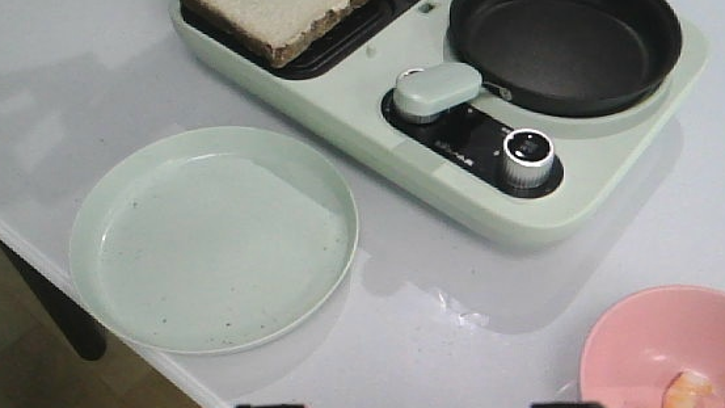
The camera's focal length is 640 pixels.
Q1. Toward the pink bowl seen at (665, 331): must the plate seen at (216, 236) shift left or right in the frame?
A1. Right.

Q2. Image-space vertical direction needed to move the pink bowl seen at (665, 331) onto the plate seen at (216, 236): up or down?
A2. Up.

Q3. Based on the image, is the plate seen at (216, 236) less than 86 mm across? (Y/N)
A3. N.

